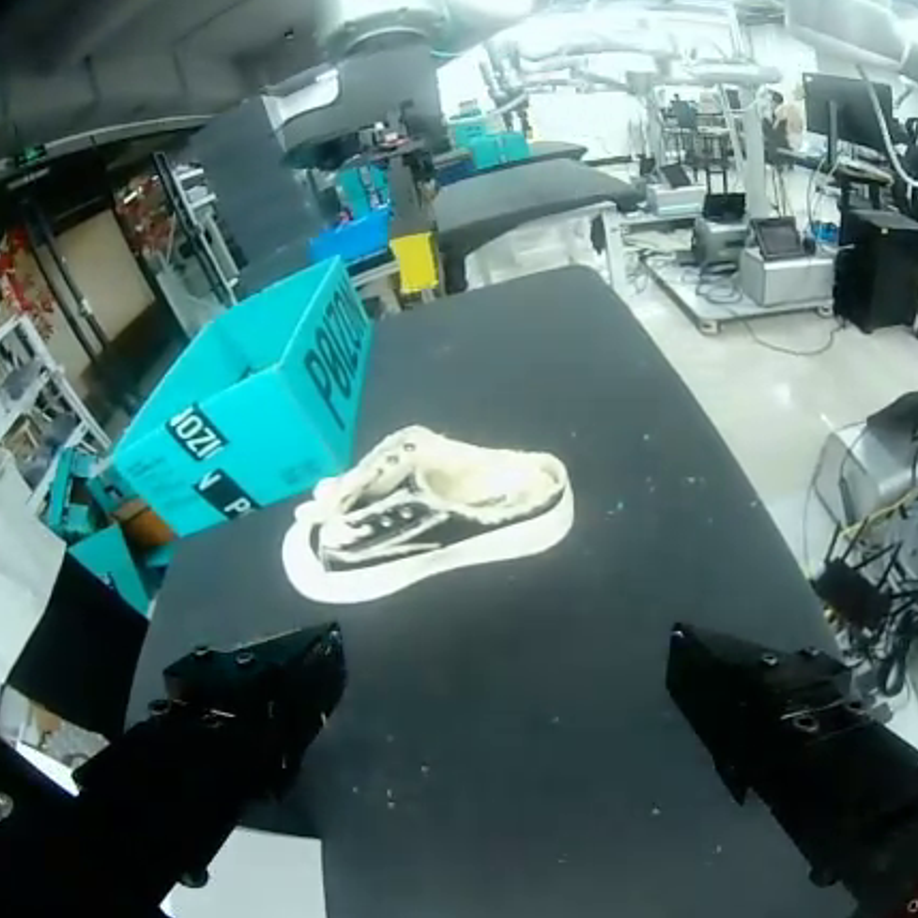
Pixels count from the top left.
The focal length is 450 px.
Which half of the photo would a careless crop have to discard to lose the teal shoebox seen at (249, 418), left or right?
Left
Should a gripper that must stay clear of the teal shoebox avoid moving right from the shoe, as seen by the camera?
No
